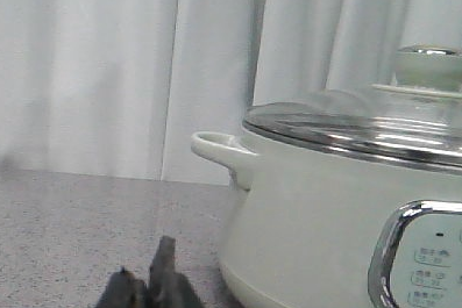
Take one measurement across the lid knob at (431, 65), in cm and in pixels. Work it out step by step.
Physical size ≈ 2.7 cm
Edges: (429, 89), (434, 46)
Apparent size = √((434 - 429)² + (89 - 46)²) = 43 px
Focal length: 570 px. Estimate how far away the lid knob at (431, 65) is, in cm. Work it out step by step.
Distance = focal length × physical size / apparent size = 570 × 2.7 / 43 = 35.8 cm
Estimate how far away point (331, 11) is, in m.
0.760
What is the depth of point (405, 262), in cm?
29.3
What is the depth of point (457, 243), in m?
0.286
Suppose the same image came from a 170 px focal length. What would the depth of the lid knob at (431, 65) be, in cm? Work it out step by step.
Distance = focal length × physical size / apparent size = 170 × 2.7 / 43 = 10.7 cm
